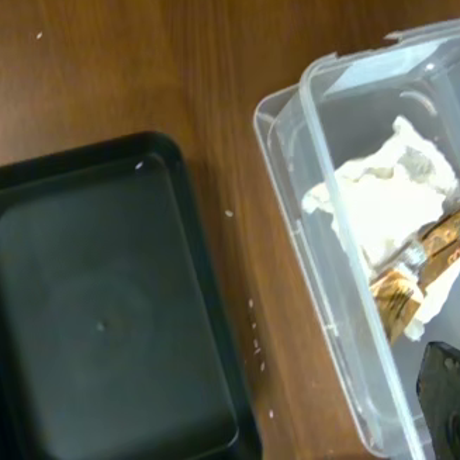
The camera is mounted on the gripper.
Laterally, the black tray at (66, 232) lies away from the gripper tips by 0.11 m left.
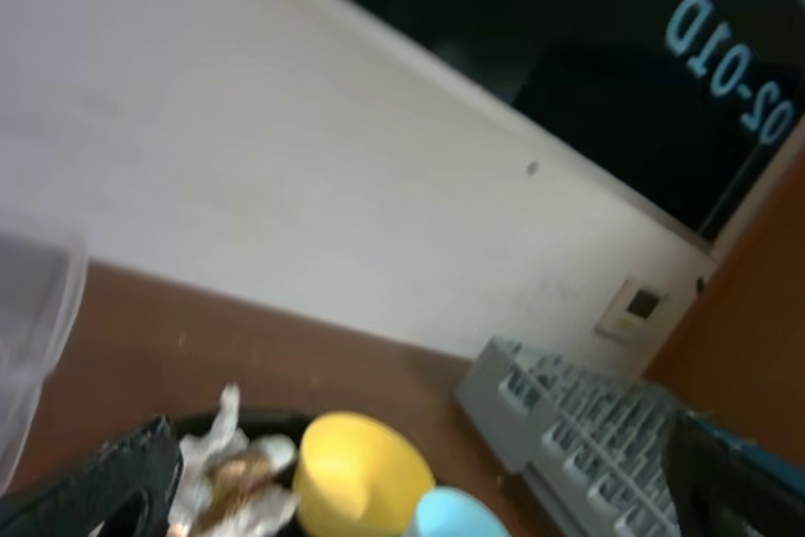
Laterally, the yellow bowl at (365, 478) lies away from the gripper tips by 0.05 m left.
